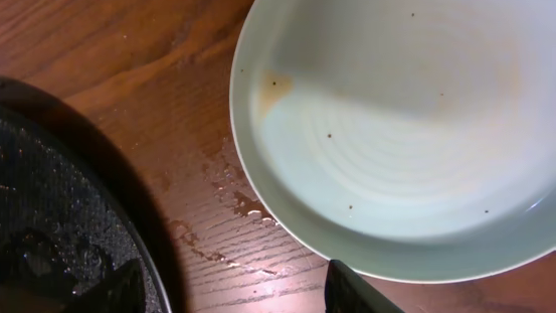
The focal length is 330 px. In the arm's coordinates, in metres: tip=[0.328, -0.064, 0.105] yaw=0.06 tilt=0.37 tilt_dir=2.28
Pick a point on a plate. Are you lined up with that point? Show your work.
Plate: pixel (393, 98)
Going straight down, the gripper lands at: (267, 211)
Offset right in the image: about 0.065 m
Offset up in the image: about 0.062 m
Image right, in the arm's axes = (cos(yaw), sin(yaw)) = (cos(0.06), sin(0.06)) = (0.998, 0.060)
Image up, in the arm's axes = (-sin(yaw), cos(yaw)) = (-0.060, 0.998)
Move = offset right * image right + offset up * image up = 0.065 * (0.998, 0.060) + 0.062 * (-0.060, 0.998) = (0.061, 0.066) m
Goal = tip + move = (0.328, -0.064) + (0.061, 0.066) = (0.389, 0.002) m
Distance to move = sqrt(0.061^2 + 0.066^2) = 0.090 m
Lined up (within 0.02 m)? 0.090 >= 0.02, so no
